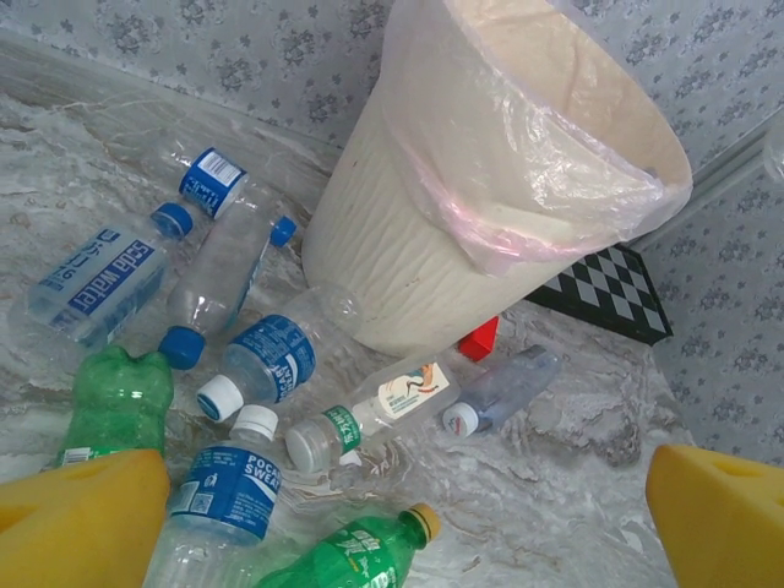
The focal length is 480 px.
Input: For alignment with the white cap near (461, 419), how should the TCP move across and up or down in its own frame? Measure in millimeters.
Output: right: 57, down: 238
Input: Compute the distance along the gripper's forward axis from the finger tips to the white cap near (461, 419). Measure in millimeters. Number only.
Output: 300
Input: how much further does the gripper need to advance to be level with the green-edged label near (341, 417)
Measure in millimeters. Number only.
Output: 243
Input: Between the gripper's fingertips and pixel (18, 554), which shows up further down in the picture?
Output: pixel (18, 554)
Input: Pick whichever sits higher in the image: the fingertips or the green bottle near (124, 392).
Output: the green bottle near (124, 392)
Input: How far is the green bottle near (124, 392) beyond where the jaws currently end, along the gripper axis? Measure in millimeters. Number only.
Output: 181
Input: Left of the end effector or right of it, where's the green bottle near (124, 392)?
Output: left
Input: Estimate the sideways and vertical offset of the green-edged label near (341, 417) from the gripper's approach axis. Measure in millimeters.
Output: left: 51, down: 188
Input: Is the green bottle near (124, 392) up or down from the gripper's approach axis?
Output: down
